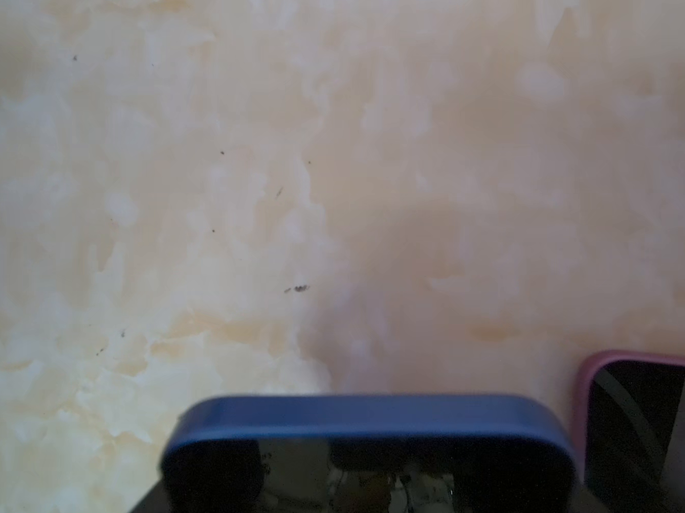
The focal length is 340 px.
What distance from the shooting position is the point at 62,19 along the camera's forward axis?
161 mm

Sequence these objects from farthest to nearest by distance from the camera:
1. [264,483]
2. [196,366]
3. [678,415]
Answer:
1. [196,366]
2. [678,415]
3. [264,483]

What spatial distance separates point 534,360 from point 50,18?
24.7 centimetres

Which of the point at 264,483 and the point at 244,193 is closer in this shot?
the point at 264,483

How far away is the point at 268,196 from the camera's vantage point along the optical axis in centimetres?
13.9

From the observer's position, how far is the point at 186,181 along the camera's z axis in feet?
0.482

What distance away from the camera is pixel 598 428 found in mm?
105

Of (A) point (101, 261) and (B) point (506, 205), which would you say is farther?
(A) point (101, 261)

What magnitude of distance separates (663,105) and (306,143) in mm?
126

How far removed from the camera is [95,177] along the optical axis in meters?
0.157

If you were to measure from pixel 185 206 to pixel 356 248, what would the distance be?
0.242 feet

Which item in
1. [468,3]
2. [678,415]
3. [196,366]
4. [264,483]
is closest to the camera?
[264,483]

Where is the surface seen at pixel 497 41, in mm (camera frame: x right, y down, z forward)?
(57, -74, 120)

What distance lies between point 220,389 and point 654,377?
150 mm

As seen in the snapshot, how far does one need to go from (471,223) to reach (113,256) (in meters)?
0.148

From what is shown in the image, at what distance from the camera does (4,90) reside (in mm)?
168

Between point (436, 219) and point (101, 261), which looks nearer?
point (436, 219)

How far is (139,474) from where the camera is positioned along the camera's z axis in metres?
0.151

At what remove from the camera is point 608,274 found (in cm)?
11.3

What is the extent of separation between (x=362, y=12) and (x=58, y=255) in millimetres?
163

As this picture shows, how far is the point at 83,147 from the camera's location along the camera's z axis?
158mm

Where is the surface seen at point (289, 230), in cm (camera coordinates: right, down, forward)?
(-2.0, -1.0, 13.7)

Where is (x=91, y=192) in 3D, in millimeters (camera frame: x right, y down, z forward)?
(-109, -27, 157)
